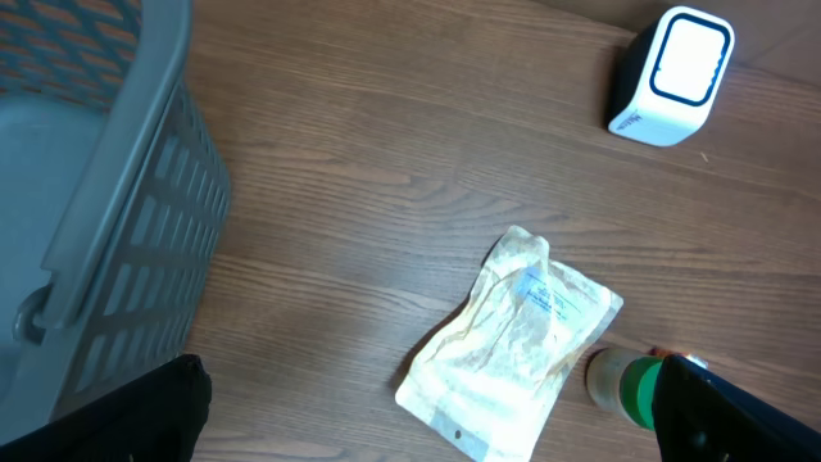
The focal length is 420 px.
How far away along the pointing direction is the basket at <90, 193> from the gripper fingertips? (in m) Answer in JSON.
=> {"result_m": 0.074}
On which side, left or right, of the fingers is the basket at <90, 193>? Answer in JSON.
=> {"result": "left"}
